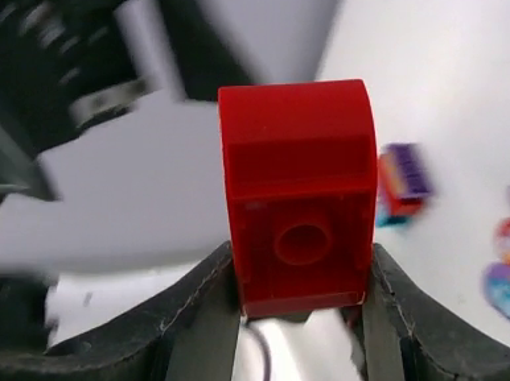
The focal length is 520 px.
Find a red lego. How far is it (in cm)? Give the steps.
Location: (299, 141)
Edges: (228, 204), (375, 191)
Span in the image = sqrt((375 - 228)^2 + (204 - 191)^2) = 148 px
True span ≈ 3.1 cm
Depth = focal length * true span / span in the image = 520 * 3.1 / 148 = 10.9 cm
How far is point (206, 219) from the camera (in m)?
0.909
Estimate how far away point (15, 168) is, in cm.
15.7
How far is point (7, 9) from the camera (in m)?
0.209
